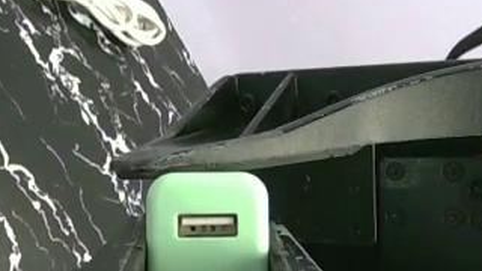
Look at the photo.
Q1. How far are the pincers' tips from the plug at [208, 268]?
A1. 2.5 centimeters away.

